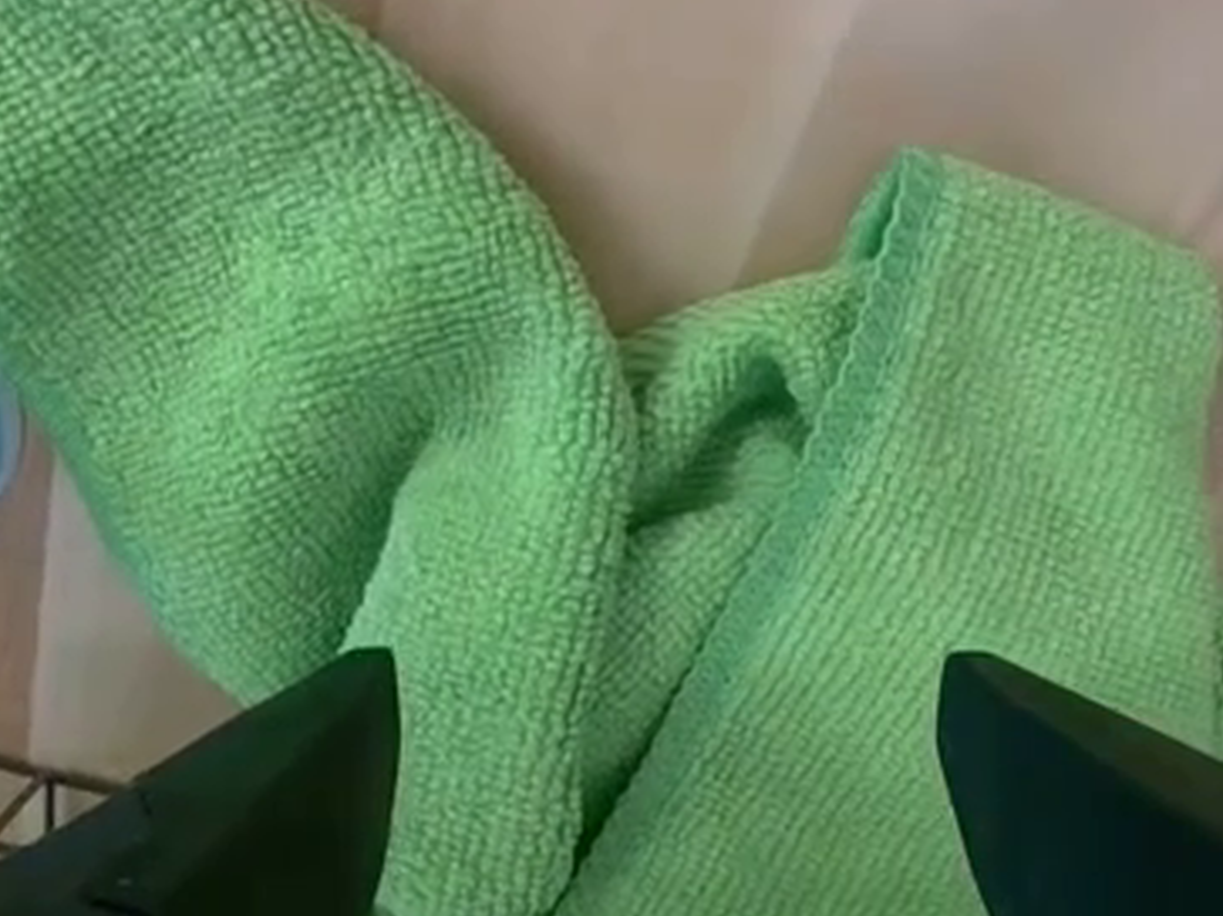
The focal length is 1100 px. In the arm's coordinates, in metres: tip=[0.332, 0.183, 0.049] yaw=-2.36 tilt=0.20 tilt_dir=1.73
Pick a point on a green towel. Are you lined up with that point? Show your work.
Green towel: at (678, 530)
Where the gripper would land: (693, 570)
Error right in the image ≈ -0.002 m
Error up in the image ≈ 0.004 m
Image right, in the arm's axes = (cos(yaw), sin(yaw)) = (cos(-2.36), sin(-2.36)) = (-0.710, -0.704)
Image up, in the arm's axes = (-sin(yaw), cos(yaw)) = (0.704, -0.710)
Move = error right × image right + error up × image up = -0.002 × (-0.710, -0.704) + 0.004 × (0.704, -0.710) = (0.004, -0.001) m
Goal = tip + move = (0.332, 0.183) + (0.004, -0.001) = (0.336, 0.182) m
Distance to move = √(0.004² + (-0.001)²) = 0.004 m
Lined up (within 0.02 m)? 0.004 < 0.02, so yes
